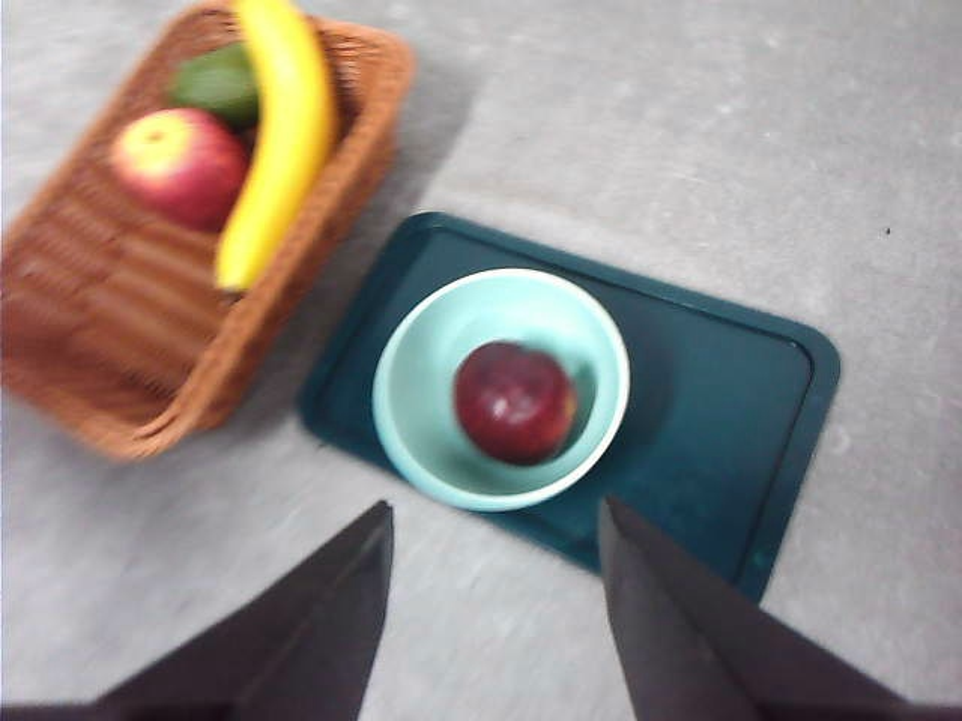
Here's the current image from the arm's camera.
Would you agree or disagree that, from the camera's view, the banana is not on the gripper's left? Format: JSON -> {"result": "disagree"}
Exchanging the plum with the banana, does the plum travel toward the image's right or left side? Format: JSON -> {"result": "left"}
